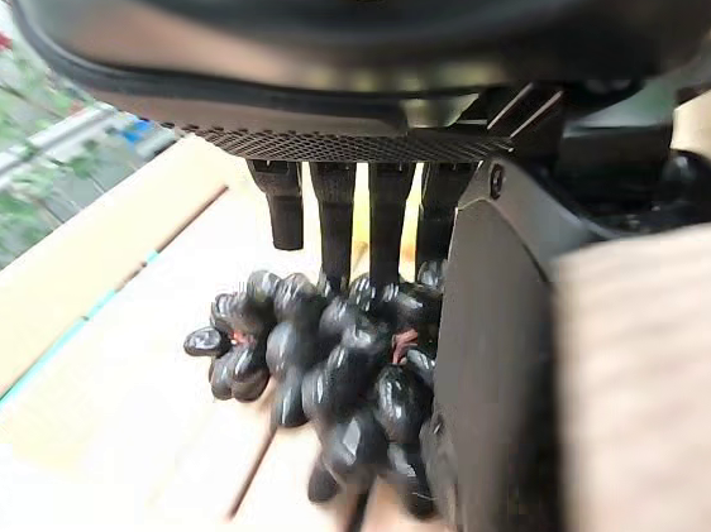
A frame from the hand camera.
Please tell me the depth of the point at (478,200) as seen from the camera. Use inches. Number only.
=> 3.0
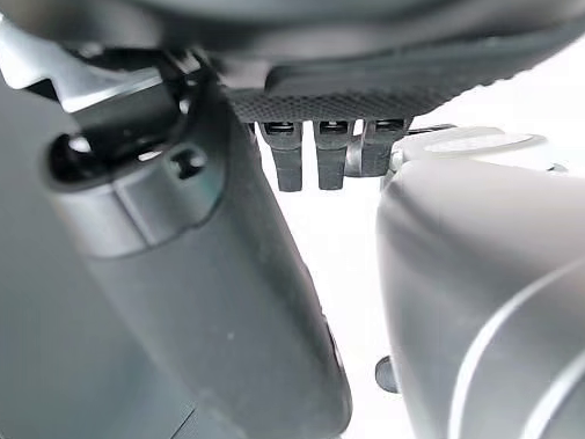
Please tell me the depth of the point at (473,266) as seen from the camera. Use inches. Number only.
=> 3.5
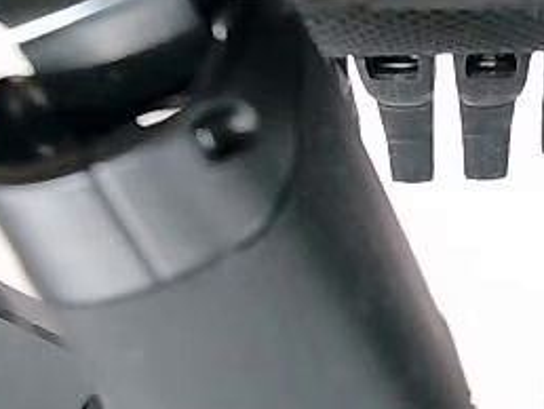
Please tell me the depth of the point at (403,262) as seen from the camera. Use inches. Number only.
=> 3.0
